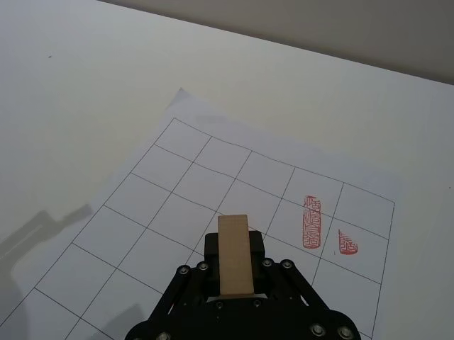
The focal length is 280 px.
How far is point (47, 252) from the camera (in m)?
0.186
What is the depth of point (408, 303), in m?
0.175
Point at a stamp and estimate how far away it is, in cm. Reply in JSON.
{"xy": [313, 205], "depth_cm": 21.0}
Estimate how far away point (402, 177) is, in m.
0.226
